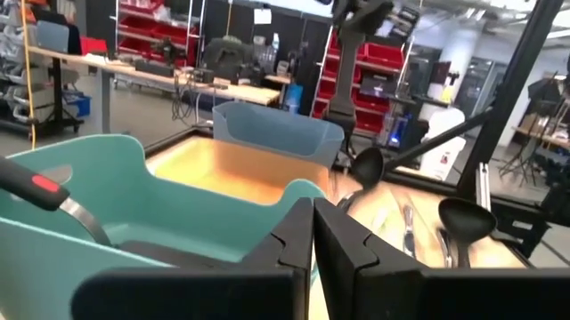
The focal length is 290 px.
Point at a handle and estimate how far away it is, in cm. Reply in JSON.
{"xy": [22, 182], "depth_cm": 22.6}
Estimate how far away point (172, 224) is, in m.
0.37
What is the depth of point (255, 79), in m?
2.76
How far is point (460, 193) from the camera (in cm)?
74.1
